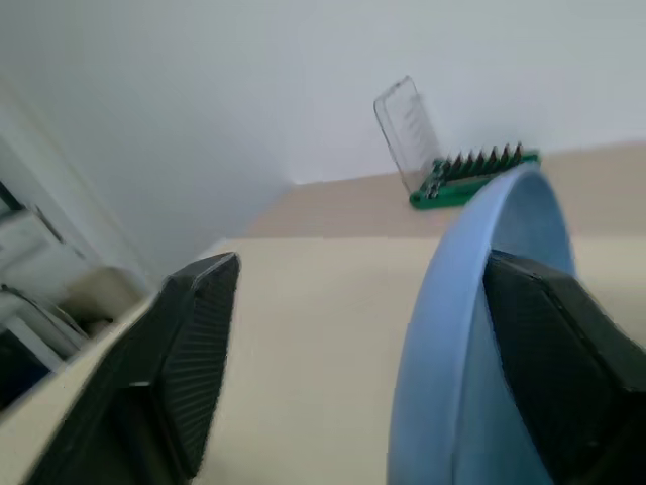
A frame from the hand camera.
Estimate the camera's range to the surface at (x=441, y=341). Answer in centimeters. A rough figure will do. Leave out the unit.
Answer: 8
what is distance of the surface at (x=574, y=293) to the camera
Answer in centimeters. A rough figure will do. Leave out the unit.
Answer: 7
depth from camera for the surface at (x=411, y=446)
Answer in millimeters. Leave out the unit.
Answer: 77
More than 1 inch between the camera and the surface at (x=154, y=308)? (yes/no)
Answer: Yes.
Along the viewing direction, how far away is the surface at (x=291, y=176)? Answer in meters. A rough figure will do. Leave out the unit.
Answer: 0.82
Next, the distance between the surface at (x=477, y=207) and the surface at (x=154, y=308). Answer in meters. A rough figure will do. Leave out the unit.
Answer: 0.09
